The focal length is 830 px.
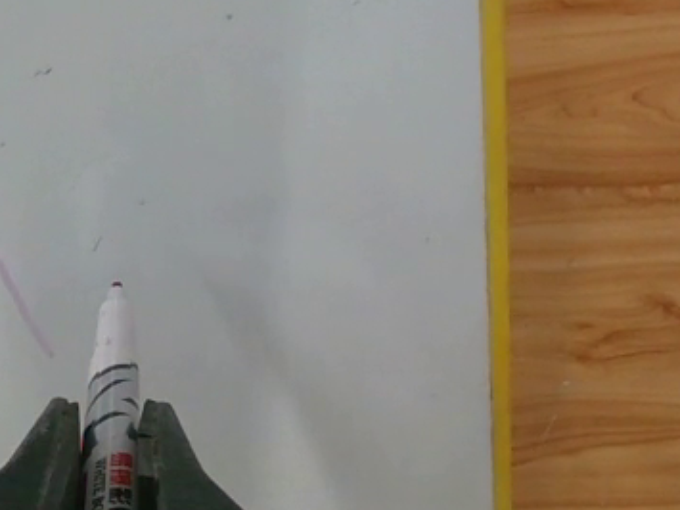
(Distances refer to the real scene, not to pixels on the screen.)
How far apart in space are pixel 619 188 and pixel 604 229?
0.077 feet

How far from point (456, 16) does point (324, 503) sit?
152 mm

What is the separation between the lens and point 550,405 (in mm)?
378

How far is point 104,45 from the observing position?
0.200 meters

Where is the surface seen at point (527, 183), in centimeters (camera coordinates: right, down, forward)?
(8.6, -3.3, 42.8)

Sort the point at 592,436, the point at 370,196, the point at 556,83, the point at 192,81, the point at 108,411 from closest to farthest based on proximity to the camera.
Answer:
the point at 108,411 → the point at 192,81 → the point at 370,196 → the point at 592,436 → the point at 556,83

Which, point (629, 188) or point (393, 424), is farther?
point (629, 188)

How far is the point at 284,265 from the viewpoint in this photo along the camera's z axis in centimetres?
23.3

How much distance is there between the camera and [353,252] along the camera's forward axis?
0.236m

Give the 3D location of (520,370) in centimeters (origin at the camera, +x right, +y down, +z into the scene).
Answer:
(7.6, 5.2, 38.5)

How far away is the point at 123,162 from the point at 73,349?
59mm

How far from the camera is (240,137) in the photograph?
0.710 ft

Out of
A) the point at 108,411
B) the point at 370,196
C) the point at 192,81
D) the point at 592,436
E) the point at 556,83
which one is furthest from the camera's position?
the point at 556,83

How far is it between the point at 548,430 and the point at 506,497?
9.2cm

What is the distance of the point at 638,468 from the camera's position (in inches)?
14.45

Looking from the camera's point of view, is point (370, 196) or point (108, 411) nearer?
point (108, 411)

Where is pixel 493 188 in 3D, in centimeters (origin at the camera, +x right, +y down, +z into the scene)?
(3.9, -1.7, 23.6)

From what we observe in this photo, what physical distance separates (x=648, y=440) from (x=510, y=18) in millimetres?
228

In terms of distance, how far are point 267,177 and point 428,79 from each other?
1.84 inches

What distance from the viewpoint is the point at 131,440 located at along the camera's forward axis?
0.393 feet

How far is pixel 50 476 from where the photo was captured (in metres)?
0.098

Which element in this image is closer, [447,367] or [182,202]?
[182,202]

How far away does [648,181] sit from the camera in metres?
0.430
